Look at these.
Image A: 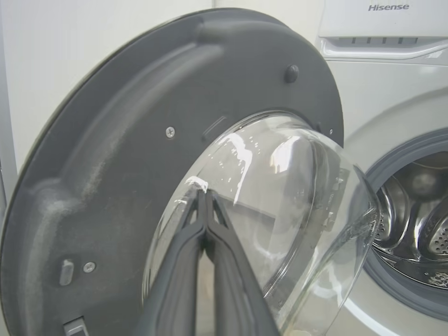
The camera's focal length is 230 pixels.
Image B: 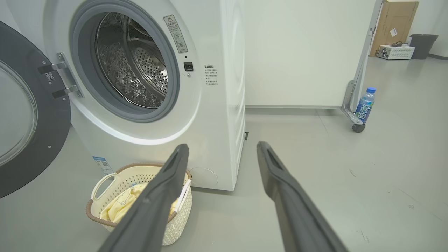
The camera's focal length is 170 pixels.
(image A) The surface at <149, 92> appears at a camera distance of 9.5cm.
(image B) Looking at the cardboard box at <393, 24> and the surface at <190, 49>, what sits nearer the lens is the surface at <190, 49>.
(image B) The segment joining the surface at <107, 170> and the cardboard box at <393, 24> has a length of 333.6cm.
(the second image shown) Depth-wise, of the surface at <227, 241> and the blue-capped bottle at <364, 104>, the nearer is the surface at <227, 241>.
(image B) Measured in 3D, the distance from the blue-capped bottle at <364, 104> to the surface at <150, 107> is 105.1cm.
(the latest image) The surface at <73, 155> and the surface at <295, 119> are 127.7cm apart.
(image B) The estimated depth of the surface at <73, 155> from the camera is 92.9cm.
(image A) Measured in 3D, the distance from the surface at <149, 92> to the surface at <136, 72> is 1.1cm.
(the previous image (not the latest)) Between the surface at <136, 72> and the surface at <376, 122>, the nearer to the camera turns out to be the surface at <136, 72>.
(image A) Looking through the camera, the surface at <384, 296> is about 45.1cm away.
